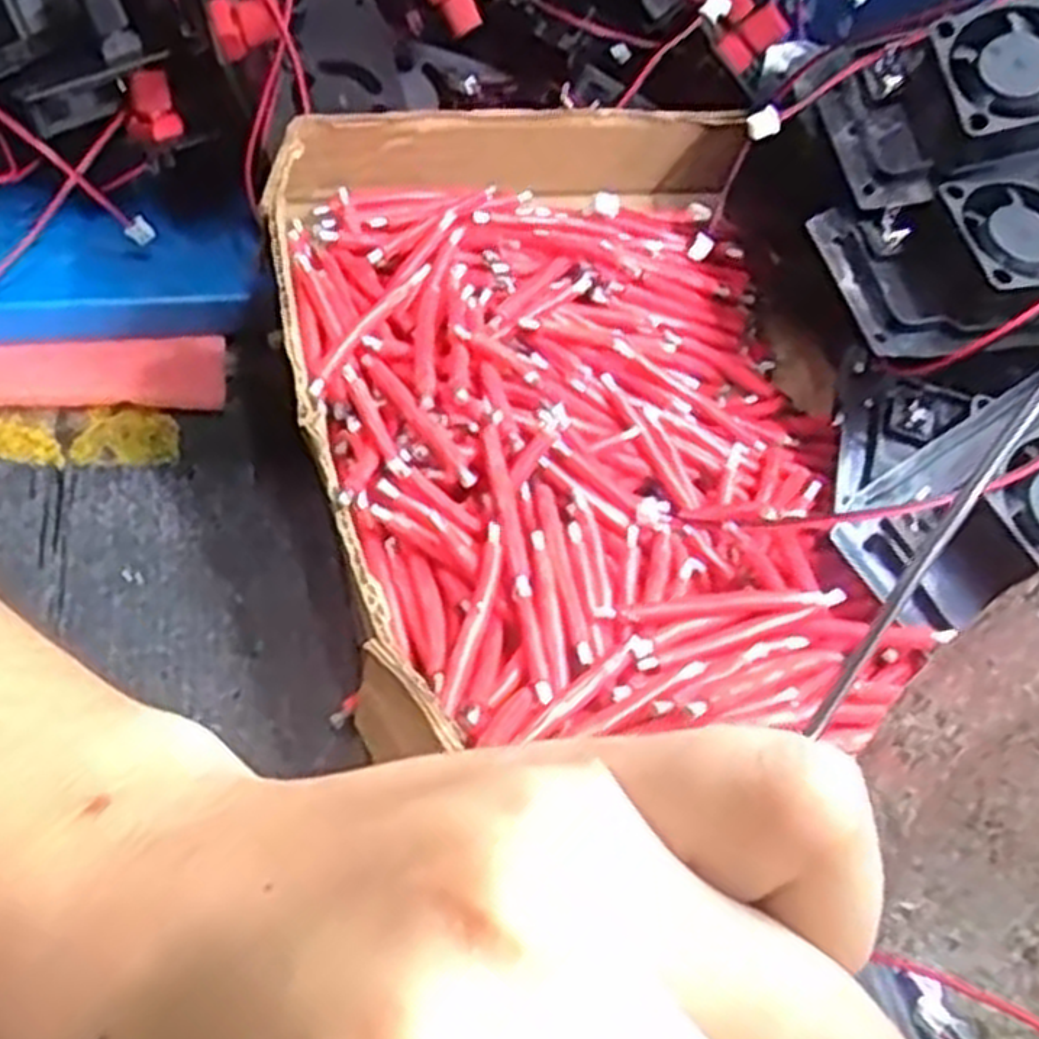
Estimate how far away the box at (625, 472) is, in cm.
33.9
